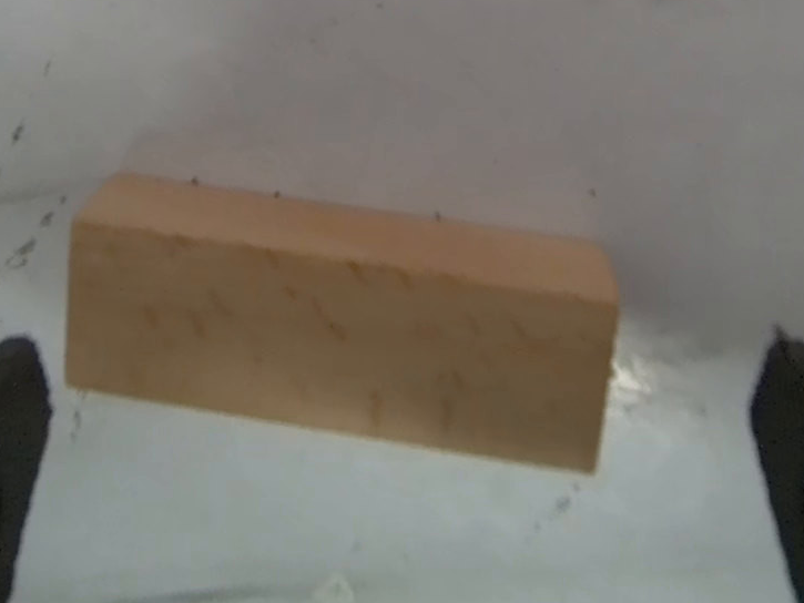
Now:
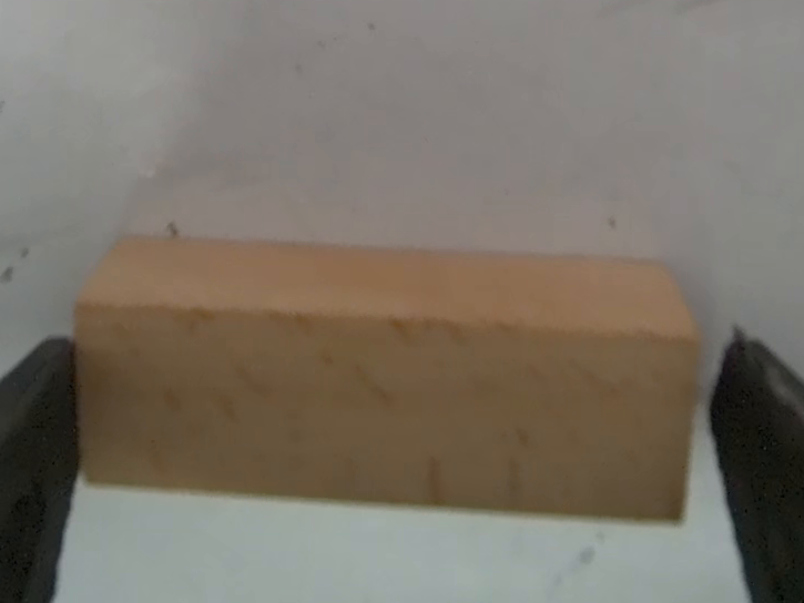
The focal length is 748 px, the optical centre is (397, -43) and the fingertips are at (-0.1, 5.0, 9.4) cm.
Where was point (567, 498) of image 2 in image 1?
[492, 439]
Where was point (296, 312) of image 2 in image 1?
[266, 247]
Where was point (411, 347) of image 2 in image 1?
[365, 288]
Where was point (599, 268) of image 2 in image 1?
[535, 235]
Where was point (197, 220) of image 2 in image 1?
[217, 173]
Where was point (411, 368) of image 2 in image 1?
[363, 307]
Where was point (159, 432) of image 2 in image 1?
[136, 344]
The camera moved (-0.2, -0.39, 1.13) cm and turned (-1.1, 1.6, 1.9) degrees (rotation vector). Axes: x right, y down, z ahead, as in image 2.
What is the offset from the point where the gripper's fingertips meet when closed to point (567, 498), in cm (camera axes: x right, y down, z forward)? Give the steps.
In image 1: (492, 439)
Lens distortion: small
With the camera's turn undone = (492, 439) rotated by (1.1, -1.6, -1.9) degrees = (485, 414)
Shift in y = 414 - 498 = -84 px
Pixels from centre = 414 - (-43) = 457 px
Depth = (focal length × move down - pixels from centre × move ahead) / shift = (748 × (-0.39) - 457 × 1.13) / (-84) = (-291.72 - 516.41) / (-84) = -808.13 / (-84) = 9.6 cm
Right of the camera ≈ 2.2 cm
Down from the camera ≈ 6.5 cm
From the fingertips = (right, down, depth) - fingertips = (2.2, 6.5, 9.6) - (-0.1, 5.0, 9.4) = (2.3, 1.5, 0.2) cm
Would closing now pinch that exact spot? maybe
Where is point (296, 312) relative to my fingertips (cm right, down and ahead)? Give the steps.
In image 1: (266, 247)
Lens distortion: small
With the camera's turn undone = (266, 247) rotated by (1.1, -1.6, -1.9) degrees = (255, 237)
Shift in y = 237 - 312 = -75 px
Pixels from centre = 237 - (-43) = 280 px
Depth = (focal length × move down - pixels from centre × move ahead) / shift = (748 × (-0.39) - 280 × 1.13) / (-75) = (-291.72 - 316.4) / (-75) = -608.12 / (-75) = 8.1 cm
Right of the camera ≈ -1.1 cm
Down from the camera ≈ 3.6 cm
From the fingertips = (right, down, depth) - fingertips = (-1.1, 3.6, 8.1) - (-0.1, 5.0, 9.4) = (-1.0, -1.4, -1.3) cm
Would closing now pinch that exact spot? no
